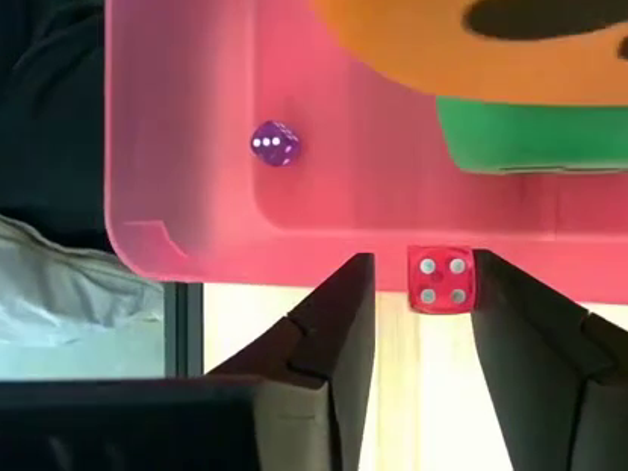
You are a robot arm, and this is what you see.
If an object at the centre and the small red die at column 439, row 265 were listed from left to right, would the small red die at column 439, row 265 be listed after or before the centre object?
After
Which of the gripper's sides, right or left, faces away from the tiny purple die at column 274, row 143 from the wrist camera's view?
Right
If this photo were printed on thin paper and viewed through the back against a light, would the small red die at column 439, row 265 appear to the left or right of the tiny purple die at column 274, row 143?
Left
